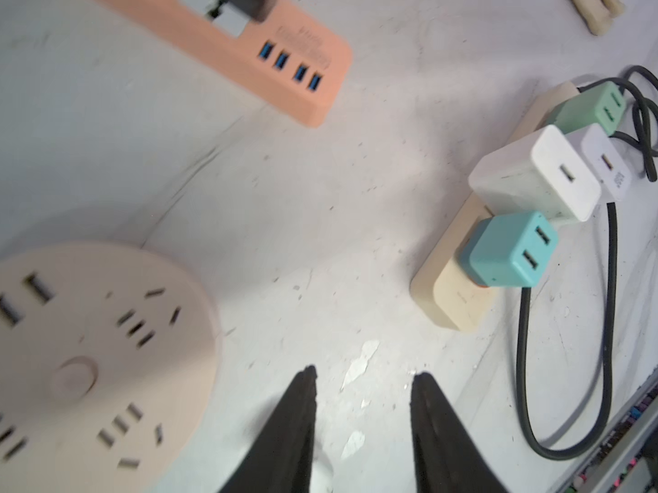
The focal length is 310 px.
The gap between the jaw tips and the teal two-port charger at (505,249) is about 0.12 m.
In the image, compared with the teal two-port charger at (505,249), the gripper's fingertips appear lower.
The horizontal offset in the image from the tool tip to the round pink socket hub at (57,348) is 0.13 m to the left.
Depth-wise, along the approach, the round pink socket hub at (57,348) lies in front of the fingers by 0.03 m.
